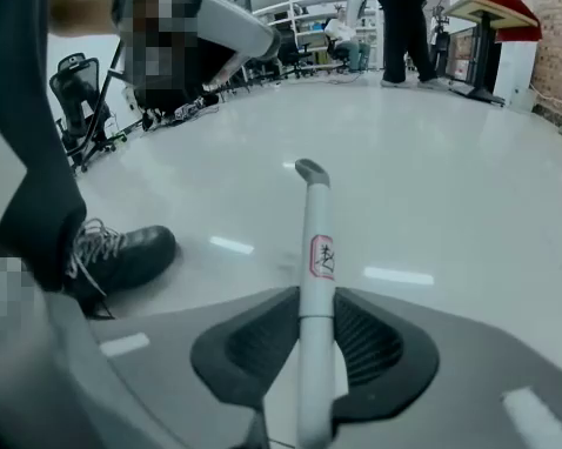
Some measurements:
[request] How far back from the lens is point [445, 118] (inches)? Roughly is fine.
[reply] 16
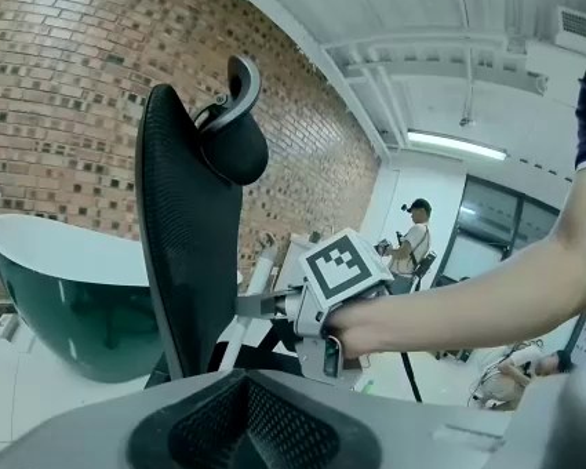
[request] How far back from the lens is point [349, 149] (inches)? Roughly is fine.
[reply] 102
